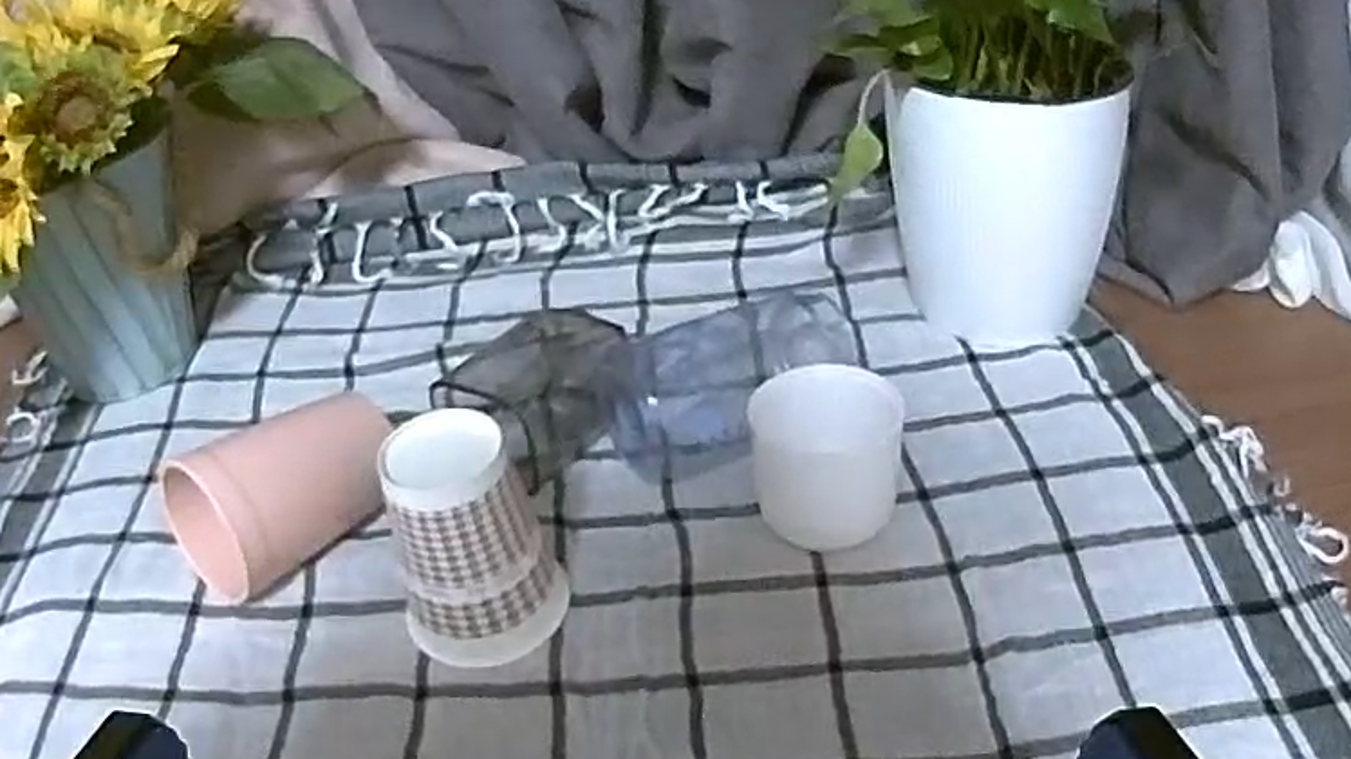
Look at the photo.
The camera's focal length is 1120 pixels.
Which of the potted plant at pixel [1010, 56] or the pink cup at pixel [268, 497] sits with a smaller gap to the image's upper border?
The potted plant.
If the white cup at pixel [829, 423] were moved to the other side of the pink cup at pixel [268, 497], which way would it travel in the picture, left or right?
Left.
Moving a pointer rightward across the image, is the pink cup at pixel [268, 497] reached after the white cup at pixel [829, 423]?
No.
